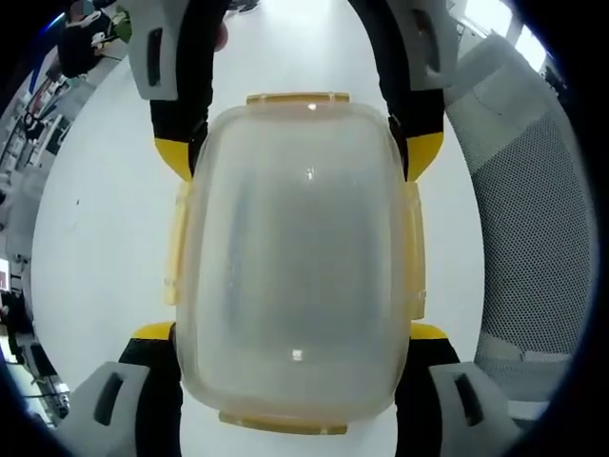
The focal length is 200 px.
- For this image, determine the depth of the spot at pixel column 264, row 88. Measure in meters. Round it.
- ~0.20m.
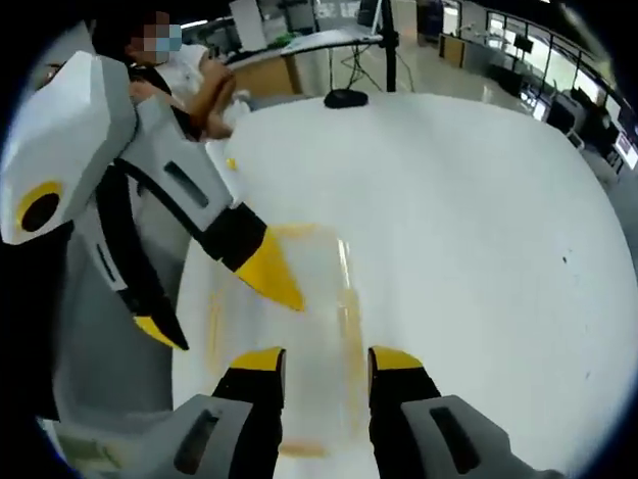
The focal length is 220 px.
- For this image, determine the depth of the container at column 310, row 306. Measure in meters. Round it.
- ~0.22m.
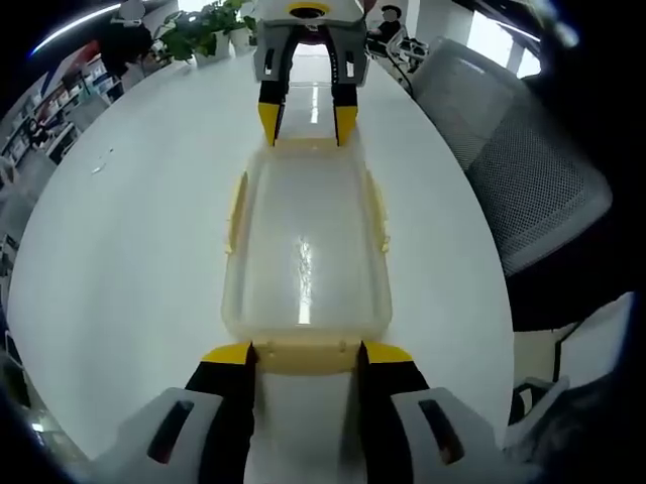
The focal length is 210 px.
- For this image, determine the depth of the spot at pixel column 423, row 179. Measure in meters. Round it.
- ~0.19m.
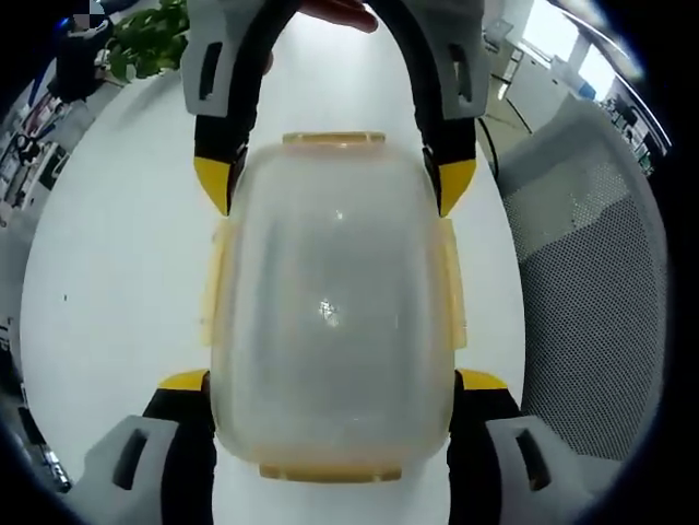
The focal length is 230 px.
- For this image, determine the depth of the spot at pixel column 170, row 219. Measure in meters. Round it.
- ~0.19m.
